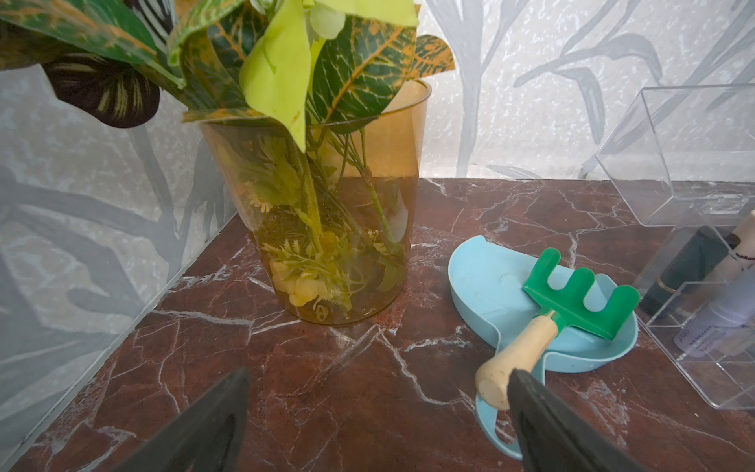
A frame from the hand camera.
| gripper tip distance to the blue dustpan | 215 millimeters |
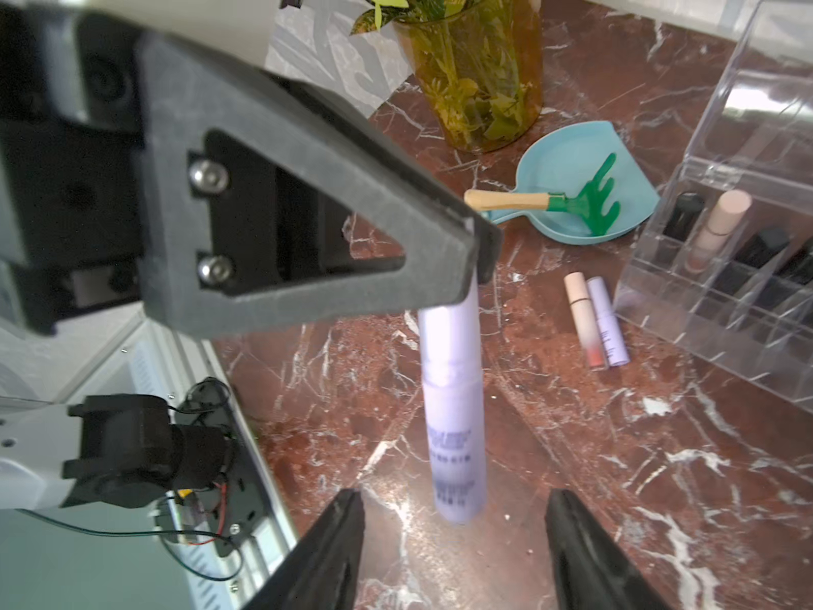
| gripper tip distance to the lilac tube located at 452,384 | 31 millimeters |
